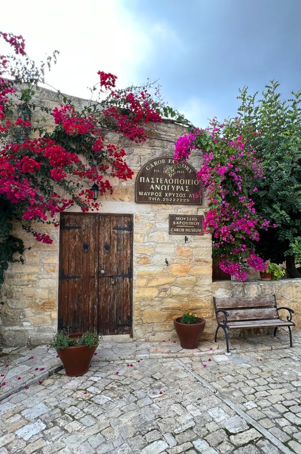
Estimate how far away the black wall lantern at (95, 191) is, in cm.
428.5
